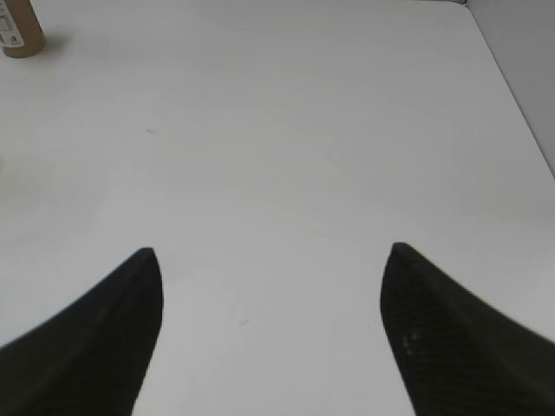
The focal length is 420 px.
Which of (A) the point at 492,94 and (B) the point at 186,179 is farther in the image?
(A) the point at 492,94

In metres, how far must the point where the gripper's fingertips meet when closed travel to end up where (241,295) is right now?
0.224

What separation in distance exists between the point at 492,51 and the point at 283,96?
28.7cm

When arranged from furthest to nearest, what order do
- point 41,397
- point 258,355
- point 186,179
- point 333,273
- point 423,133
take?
point 423,133, point 186,179, point 333,273, point 258,355, point 41,397

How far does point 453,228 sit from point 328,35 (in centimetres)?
31.3

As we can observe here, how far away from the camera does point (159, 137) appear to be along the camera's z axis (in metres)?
0.438

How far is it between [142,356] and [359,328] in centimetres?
24.6

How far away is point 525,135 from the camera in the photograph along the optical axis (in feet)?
1.495

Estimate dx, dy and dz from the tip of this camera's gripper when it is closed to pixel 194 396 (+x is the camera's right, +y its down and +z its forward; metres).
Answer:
(-0.056, 0.113, 0.170)

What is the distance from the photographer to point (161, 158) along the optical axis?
0.421m

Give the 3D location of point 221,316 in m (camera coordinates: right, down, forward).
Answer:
(-0.044, 0.095, 0.325)

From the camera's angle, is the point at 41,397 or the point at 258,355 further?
the point at 258,355

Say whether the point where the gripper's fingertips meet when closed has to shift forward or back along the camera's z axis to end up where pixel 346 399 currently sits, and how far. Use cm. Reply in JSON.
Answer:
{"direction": "forward", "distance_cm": 17.2}

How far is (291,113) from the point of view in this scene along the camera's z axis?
0.466 meters

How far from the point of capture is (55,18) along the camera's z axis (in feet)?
1.852

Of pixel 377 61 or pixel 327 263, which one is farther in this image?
pixel 377 61

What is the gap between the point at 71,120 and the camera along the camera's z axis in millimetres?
448

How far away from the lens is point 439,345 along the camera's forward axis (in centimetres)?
8.9

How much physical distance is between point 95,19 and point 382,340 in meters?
0.527

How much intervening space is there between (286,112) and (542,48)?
0.923 feet

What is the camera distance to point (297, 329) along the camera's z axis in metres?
0.321

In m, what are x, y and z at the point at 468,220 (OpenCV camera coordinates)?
(0.171, 0.026, 0.386)

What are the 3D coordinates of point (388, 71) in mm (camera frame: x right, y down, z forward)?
(131, -146, 517)

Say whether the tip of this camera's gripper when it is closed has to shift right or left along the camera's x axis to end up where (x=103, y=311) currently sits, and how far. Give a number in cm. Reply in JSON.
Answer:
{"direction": "left", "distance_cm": 3.4}

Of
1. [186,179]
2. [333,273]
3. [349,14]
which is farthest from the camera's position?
[349,14]

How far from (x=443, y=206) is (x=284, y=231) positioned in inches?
5.91

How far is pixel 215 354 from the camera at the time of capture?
30.8cm
